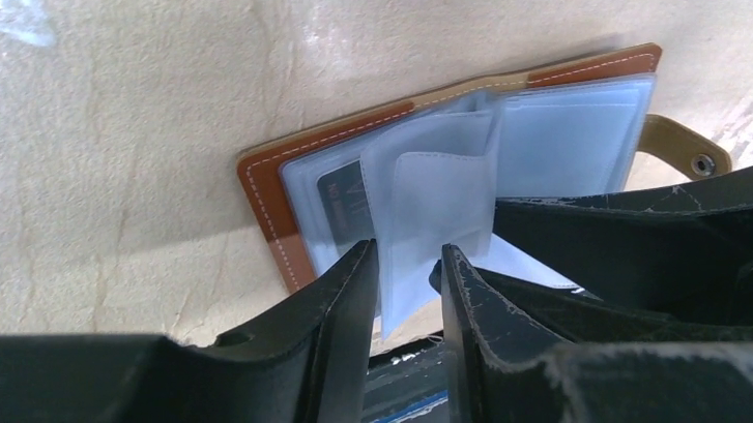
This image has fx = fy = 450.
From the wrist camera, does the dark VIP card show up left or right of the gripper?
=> Easy: left.
